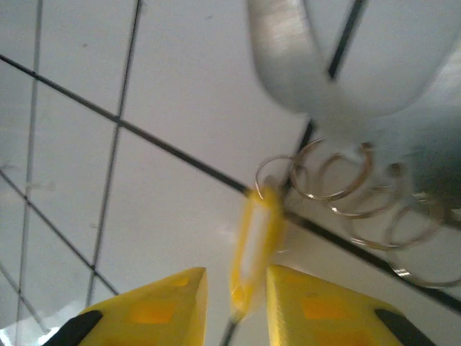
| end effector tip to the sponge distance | Sponge not found |
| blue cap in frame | False |
